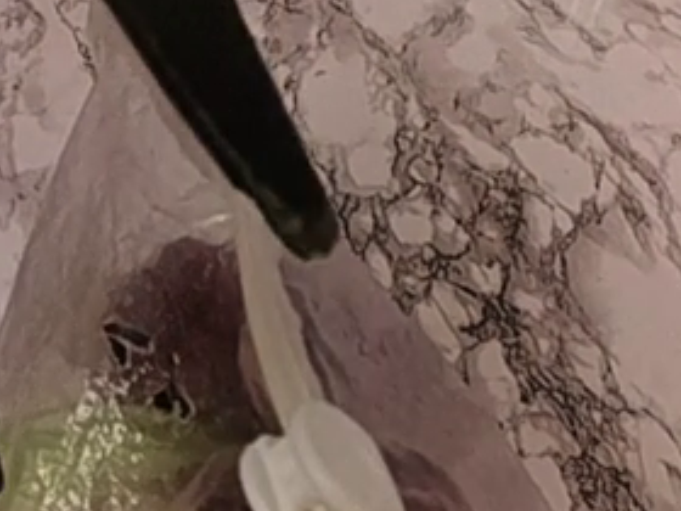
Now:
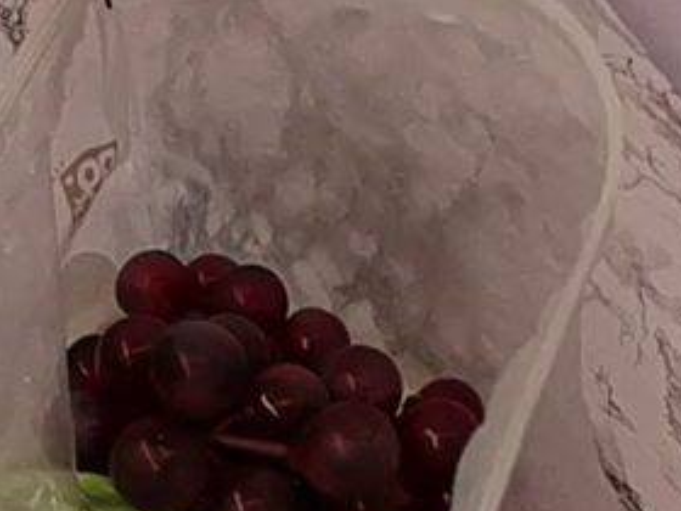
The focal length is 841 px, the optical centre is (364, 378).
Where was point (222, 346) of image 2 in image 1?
moved
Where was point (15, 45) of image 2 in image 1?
[102, 85]
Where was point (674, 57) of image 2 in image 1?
out of view
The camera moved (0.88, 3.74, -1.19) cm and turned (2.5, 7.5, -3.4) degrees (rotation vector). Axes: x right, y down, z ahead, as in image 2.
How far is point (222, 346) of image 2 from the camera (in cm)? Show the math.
Same point in image 1: it moved, so can't triangulate
Estimated depth: about 16.9 cm
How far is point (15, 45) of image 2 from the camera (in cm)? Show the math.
Same point in image 1: (102, 85)
Lens distortion: too large to triangulate
Estimated depth: about 42.8 cm
